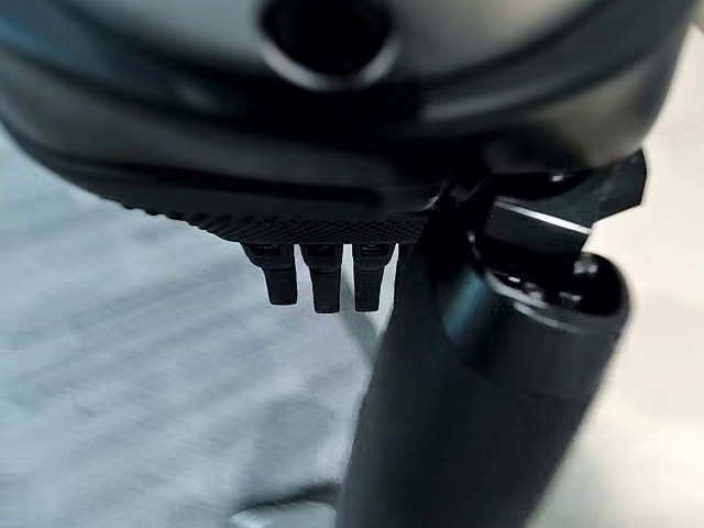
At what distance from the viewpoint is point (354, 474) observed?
9.4cm

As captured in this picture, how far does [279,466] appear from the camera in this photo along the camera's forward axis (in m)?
0.555

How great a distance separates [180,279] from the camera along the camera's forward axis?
625mm

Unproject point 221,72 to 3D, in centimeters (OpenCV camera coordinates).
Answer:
(-2.2, -3.1, 5.0)

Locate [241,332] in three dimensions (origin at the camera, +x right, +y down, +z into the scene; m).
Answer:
(-0.231, 0.102, 0.609)

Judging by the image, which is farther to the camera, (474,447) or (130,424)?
(130,424)

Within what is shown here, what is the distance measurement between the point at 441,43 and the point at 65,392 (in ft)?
2.486

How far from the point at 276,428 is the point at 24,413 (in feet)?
1.350

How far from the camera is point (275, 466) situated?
55.4 cm

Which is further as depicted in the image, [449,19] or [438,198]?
[438,198]

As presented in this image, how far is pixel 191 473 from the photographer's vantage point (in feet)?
1.772

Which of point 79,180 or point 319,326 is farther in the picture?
point 319,326

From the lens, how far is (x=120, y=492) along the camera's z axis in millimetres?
525

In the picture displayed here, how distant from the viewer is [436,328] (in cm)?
6.8

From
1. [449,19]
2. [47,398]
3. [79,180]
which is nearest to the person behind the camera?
[449,19]

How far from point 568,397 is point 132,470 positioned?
0.687m

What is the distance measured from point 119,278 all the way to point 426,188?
722 mm

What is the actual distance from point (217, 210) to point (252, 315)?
0.573 meters

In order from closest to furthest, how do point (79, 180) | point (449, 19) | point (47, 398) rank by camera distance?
point (449, 19) < point (79, 180) < point (47, 398)

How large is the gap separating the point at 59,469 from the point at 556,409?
0.753 m

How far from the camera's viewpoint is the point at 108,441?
0.542 meters

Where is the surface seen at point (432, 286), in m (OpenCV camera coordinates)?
(0.014, 0.002, 0.069)

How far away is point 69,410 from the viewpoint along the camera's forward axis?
1.799 feet
